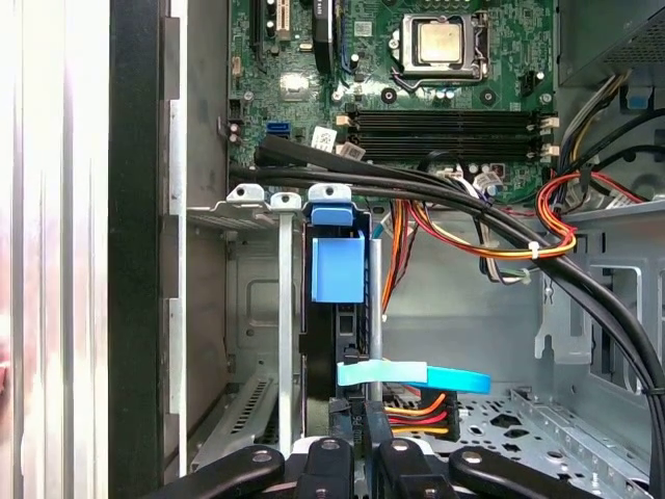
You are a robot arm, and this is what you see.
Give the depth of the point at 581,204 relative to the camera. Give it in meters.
0.295
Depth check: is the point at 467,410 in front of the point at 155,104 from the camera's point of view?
nope
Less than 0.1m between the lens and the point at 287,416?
nope
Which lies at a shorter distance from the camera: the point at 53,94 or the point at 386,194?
point at 386,194
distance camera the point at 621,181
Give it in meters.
0.318
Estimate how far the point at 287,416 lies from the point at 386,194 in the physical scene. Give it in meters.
0.134
